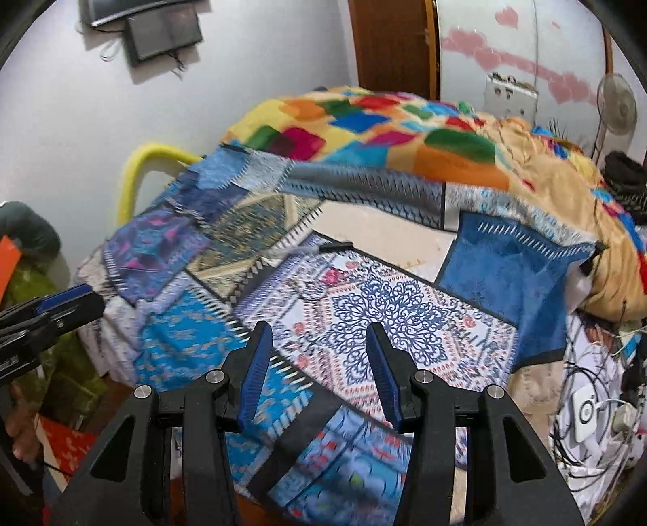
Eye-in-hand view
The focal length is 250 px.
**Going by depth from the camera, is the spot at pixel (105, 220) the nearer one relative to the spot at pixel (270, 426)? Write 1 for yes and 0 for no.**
0

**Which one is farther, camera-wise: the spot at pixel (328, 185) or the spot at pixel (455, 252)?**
The spot at pixel (328, 185).

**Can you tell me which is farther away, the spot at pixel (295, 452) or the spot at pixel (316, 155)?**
The spot at pixel (316, 155).

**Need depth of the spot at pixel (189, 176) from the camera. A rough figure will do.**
About 24 inches.

